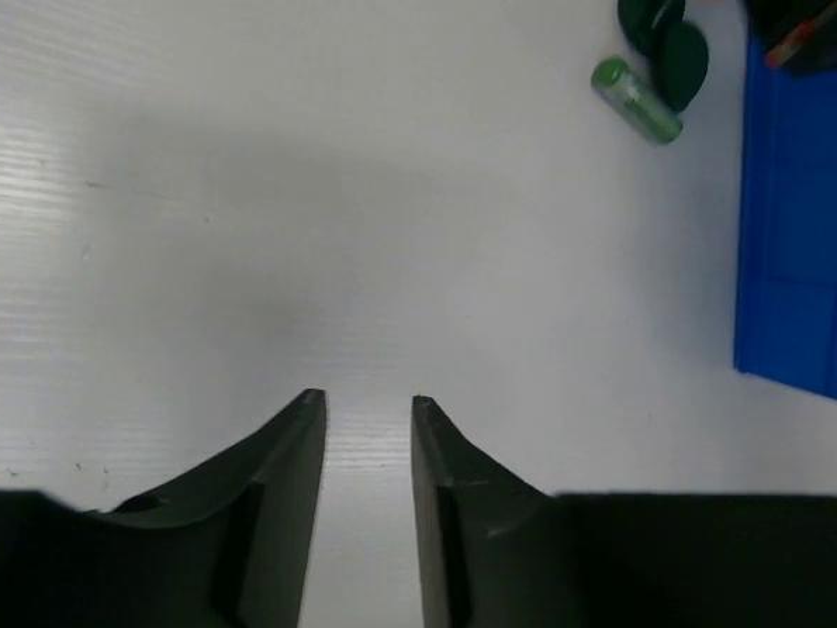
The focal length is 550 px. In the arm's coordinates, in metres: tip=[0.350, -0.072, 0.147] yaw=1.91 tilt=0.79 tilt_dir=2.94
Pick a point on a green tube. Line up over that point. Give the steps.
Green tube: at (629, 95)
Spot straight below the gripper: (248, 320)
Error right in the picture: about 0.220 m
Error up in the picture: about 0.119 m
Picture right, in the arm's axes = (cos(yaw), sin(yaw)) = (cos(1.91), sin(1.91)) = (-0.333, 0.943)
Picture up, in the arm's axes = (-sin(yaw), cos(yaw)) = (-0.943, -0.333)
Move = error right * picture right + error up * picture up = 0.220 * (-0.333, 0.943) + 0.119 * (-0.943, -0.333) = (-0.185, 0.168) m
Target = tip + move = (0.350, -0.072) + (-0.185, 0.168) = (0.165, 0.096) m
Distance to move = sqrt((-0.185)^2 + 0.168^2) = 0.250 m
Lined up to begin with (within 0.02 m)? 0.250 >= 0.02, so no
